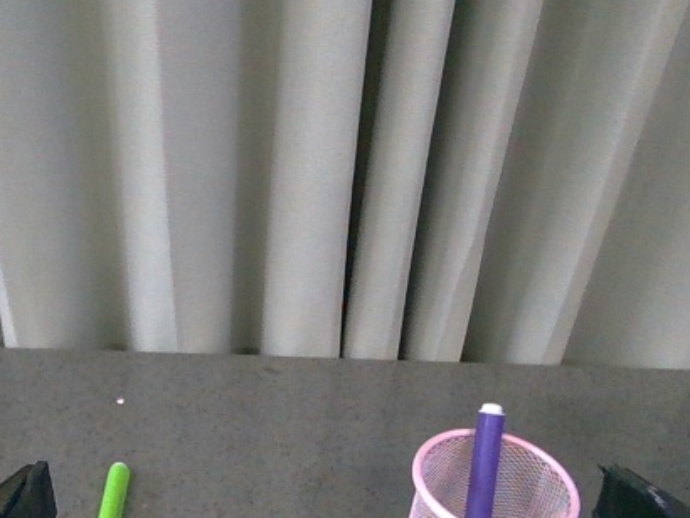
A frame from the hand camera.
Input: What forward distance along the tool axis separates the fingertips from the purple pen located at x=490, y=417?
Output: about 0.247 m
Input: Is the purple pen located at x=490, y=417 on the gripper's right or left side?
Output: right
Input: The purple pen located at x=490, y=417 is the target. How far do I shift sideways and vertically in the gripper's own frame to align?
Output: 0.130 m right, then 0.164 m down
